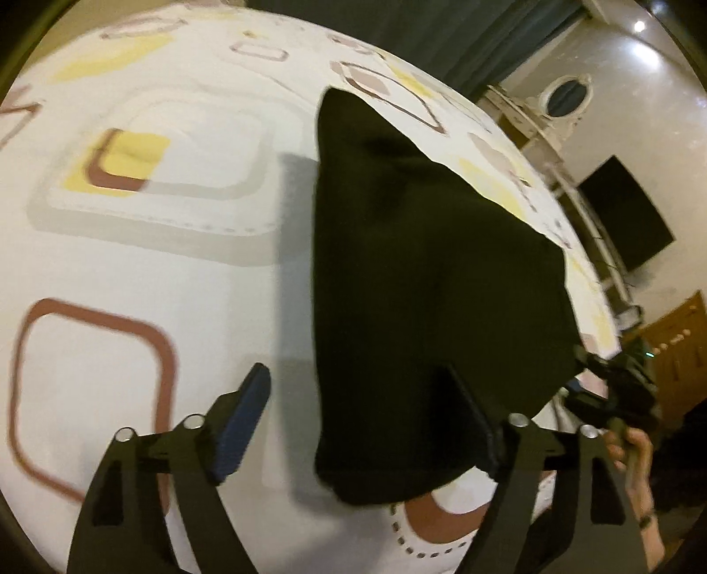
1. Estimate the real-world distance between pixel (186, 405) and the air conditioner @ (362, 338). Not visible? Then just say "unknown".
unknown
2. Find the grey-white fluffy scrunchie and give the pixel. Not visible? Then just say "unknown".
unknown
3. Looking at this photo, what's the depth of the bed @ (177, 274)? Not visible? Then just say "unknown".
11.8 cm.
